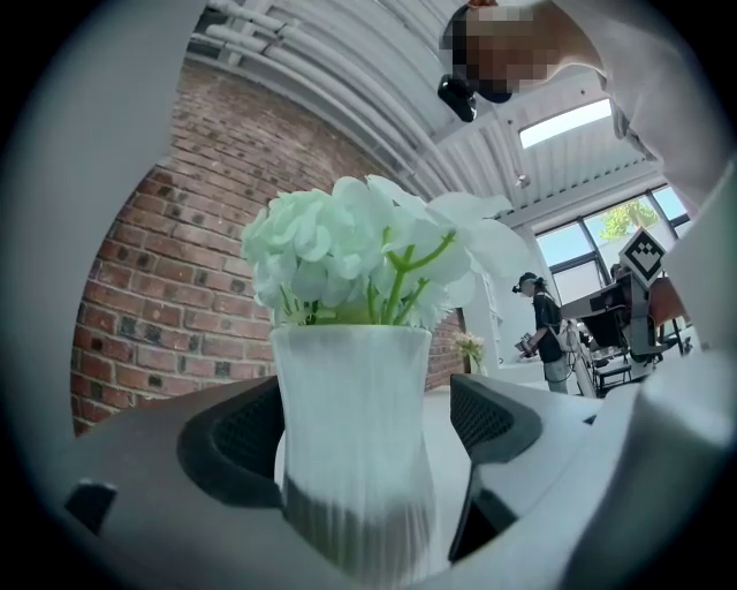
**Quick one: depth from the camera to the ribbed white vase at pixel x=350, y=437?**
It's about 52 mm away.

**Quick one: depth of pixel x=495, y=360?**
It's about 1193 mm away.

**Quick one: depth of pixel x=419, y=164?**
It's about 1358 mm away.

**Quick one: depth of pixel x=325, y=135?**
It's about 920 mm away.

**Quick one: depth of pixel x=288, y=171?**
It's about 655 mm away.

